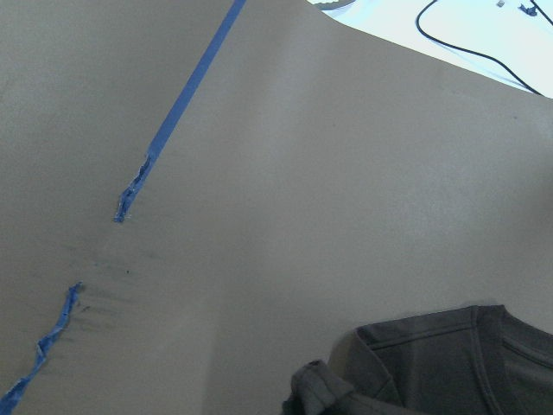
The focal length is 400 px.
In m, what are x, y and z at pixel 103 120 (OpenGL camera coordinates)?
(-0.133, 0.068, -0.307)

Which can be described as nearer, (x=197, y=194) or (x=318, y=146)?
(x=197, y=194)

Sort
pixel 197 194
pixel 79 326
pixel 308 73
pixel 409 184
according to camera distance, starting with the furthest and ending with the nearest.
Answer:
pixel 308 73
pixel 409 184
pixel 197 194
pixel 79 326

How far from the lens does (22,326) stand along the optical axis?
24.1 centimetres

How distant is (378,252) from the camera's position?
296mm

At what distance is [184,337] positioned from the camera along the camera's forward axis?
25.2cm

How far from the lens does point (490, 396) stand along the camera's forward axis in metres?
0.262

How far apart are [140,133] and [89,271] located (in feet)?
0.362

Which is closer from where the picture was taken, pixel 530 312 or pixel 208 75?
pixel 530 312

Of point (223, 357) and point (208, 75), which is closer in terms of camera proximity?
point (223, 357)

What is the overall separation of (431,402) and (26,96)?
0.361 m

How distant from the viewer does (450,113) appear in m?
0.361

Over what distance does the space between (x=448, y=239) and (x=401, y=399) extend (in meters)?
0.124

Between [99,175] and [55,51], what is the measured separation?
0.407 ft

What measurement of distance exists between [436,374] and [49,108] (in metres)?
0.336

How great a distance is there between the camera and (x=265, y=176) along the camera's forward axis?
1.009ft

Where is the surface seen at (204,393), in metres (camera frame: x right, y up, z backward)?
(-0.044, -0.110, -0.241)

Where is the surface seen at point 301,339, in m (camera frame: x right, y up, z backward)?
(0.016, -0.085, -0.263)

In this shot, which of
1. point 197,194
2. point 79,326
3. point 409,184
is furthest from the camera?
point 409,184

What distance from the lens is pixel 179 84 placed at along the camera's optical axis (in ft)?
1.086

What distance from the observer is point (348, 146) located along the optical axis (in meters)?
0.330

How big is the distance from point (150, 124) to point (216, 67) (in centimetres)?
7.8

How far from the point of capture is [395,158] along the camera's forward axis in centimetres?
33.2
